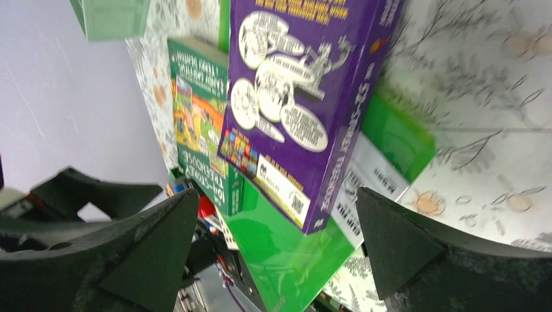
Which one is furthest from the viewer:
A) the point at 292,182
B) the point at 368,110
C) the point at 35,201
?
the point at 35,201

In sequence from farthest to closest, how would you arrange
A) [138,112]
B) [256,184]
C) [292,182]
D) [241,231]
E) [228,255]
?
[138,112] > [228,255] > [241,231] > [256,184] > [292,182]

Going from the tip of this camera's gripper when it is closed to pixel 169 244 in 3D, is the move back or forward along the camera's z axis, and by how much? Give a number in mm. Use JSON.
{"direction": "back", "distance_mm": 40}

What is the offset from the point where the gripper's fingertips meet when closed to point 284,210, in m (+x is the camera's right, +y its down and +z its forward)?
(0.005, 0.024, 0.082)

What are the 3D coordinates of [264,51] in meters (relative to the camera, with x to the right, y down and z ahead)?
(-0.010, -0.080, 0.209)

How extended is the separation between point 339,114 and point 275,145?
2.83 inches

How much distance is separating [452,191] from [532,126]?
53 mm

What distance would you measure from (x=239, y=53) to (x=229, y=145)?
8.8 cm

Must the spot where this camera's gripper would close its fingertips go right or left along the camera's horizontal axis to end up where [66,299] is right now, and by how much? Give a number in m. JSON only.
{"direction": "left", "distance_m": 0.044}

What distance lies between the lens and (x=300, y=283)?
0.281m

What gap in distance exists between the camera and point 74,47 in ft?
2.069

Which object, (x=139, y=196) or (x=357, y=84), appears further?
(x=139, y=196)

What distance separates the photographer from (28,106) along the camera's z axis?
0.600 metres

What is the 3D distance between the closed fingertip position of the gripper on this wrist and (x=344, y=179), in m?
0.069

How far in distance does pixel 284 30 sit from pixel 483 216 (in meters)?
0.165

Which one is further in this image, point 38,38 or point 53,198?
point 38,38

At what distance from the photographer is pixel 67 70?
63.0 centimetres

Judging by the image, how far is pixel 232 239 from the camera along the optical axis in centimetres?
45.0

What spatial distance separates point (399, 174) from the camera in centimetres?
15.9

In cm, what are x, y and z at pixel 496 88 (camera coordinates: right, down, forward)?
(10.4, -3.4, 13.3)

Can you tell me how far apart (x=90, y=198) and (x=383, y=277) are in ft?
1.179

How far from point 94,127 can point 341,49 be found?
715mm

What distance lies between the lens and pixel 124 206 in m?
0.352

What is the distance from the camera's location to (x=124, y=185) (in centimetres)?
34.7

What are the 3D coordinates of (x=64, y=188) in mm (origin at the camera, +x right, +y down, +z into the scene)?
(-255, 35, 331)

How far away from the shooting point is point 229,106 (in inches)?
10.40

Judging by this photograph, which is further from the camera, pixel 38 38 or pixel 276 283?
pixel 38 38
